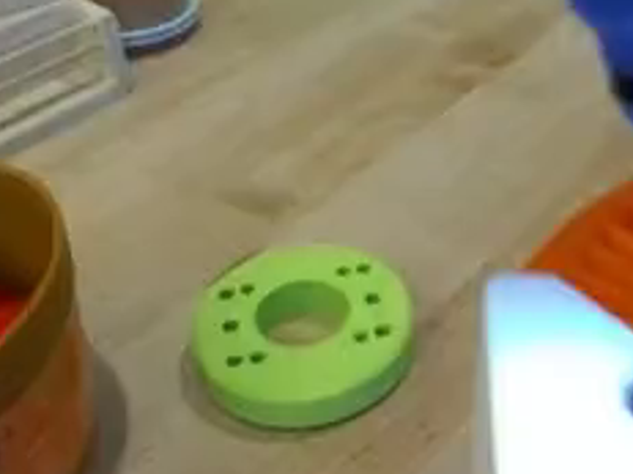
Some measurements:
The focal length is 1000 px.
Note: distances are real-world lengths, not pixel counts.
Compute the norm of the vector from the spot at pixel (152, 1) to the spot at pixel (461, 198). Roughly 251 millimeters
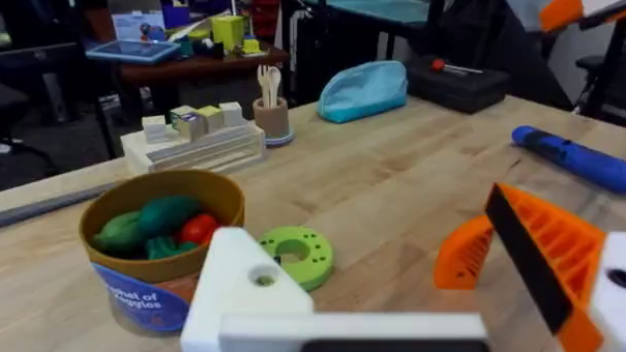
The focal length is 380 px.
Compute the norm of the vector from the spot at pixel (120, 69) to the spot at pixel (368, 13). Roughly 1241 millimeters
